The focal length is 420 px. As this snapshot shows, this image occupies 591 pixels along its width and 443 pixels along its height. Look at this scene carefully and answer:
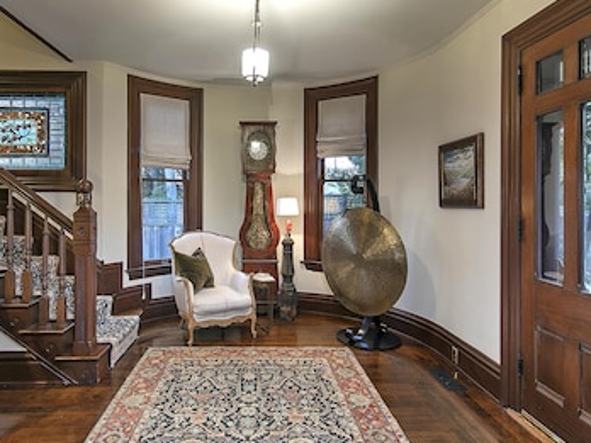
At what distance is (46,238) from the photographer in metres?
2.66

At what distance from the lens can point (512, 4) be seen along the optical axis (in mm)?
2895

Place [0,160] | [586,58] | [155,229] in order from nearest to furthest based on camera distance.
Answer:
[586,58]
[0,160]
[155,229]

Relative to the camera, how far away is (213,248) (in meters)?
4.31

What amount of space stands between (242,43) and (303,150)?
169cm

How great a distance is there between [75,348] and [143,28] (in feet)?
8.05

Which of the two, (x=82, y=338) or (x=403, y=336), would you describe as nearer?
(x=82, y=338)

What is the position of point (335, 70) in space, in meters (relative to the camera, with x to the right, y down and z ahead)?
(0.34, -1.55, 4.50)

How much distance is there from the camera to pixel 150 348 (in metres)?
3.51

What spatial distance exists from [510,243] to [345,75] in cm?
258

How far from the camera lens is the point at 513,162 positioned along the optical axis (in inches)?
113

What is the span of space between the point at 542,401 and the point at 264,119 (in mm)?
3569

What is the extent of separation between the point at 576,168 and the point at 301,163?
9.53 ft

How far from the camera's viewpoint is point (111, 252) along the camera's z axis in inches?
155

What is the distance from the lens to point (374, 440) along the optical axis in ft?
7.80

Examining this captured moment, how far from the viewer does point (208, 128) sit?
4.75 meters

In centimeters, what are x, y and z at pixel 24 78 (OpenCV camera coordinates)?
(-262, -138, 360)

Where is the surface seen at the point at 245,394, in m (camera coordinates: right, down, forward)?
(-0.36, 1.12, 2.76)

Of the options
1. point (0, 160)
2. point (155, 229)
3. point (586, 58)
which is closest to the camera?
point (586, 58)

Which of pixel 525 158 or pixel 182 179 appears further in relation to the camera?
pixel 182 179

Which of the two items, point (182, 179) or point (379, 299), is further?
point (182, 179)

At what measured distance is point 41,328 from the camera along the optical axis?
2.66m

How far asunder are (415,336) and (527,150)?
199cm
